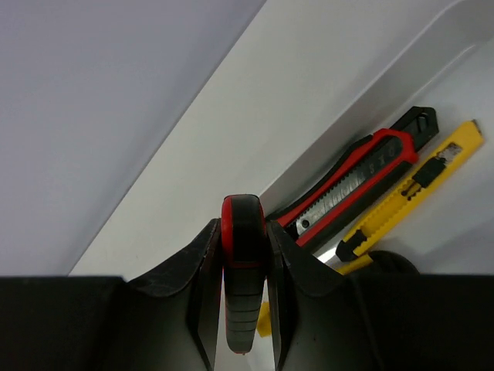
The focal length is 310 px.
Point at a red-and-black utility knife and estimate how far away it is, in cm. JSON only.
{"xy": [373, 164], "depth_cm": 17.4}
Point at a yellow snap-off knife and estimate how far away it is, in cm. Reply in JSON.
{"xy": [464, 142], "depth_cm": 15.2}
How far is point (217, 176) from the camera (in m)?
0.295
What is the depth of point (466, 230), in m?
0.152
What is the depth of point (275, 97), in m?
0.251
